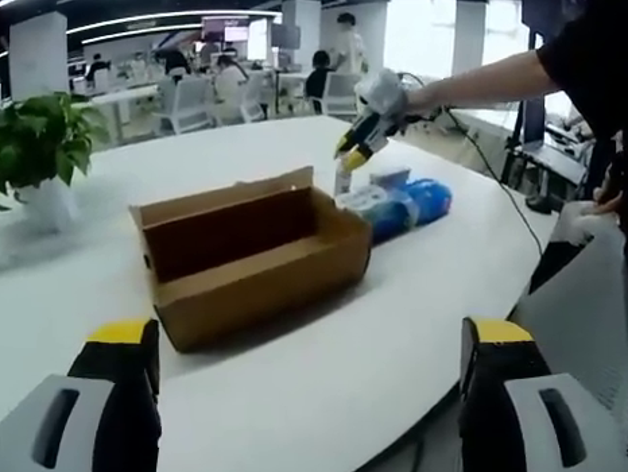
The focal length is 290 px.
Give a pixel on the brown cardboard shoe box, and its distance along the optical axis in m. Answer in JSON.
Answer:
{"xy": [245, 254], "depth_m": 0.457}

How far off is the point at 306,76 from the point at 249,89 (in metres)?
1.48

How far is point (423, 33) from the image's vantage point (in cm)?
428.5

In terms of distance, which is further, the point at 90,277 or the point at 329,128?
the point at 329,128

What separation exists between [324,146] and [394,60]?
5.35 meters

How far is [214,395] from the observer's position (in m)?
0.26

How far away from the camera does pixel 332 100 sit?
3.01 m

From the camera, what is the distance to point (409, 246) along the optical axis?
50.2cm

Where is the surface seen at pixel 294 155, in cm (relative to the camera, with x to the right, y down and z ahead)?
(-6.0, -24.5, 85.1)

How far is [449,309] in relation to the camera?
14.87 inches

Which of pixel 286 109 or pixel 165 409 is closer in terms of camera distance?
pixel 165 409

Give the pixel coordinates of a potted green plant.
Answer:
[37, 150]

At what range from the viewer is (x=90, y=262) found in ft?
1.30

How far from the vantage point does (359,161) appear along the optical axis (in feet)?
1.66

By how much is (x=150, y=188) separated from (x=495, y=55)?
555.2 cm

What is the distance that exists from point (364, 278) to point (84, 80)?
5.95 metres

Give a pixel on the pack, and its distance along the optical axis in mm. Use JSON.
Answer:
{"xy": [411, 201], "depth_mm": 536}

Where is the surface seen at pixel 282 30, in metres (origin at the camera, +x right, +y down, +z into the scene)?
(-0.404, -2.686, 3.044)

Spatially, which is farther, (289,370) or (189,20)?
(189,20)

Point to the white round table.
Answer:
(23,333)

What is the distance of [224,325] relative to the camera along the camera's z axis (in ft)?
1.02
